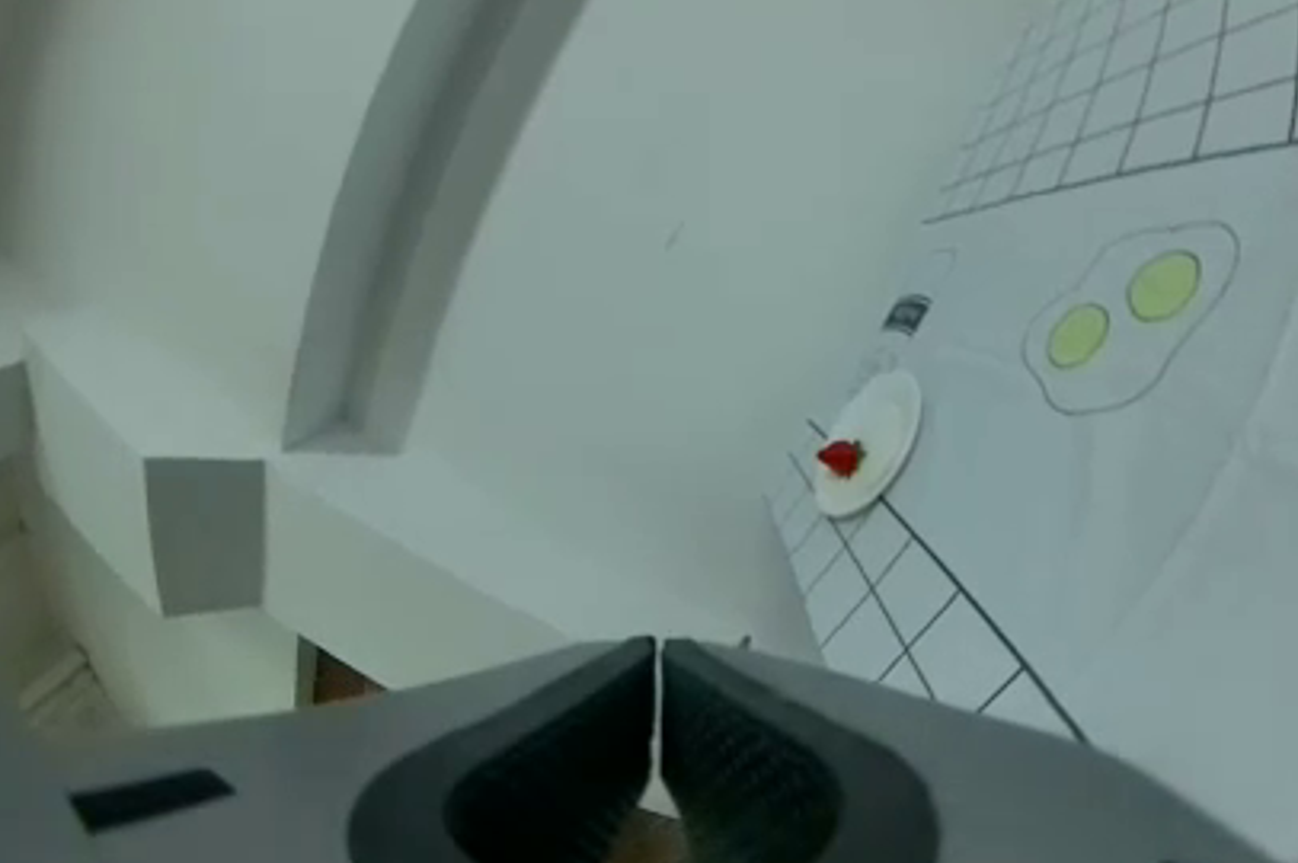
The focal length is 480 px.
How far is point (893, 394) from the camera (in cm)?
45.8
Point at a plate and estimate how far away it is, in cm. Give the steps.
Position in the image: (877, 439)
Edges: (832, 515), (904, 372)
Size in pixels = sqrt((904 - 832)^2 + (515 - 372)^2) = 160 px
Real size ≈ 16.1 cm
Depth = focal length * real size / size in pixels = 480 * 16.1 / 160 = 48.3 cm
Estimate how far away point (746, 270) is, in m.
0.652
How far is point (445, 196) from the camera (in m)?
0.670
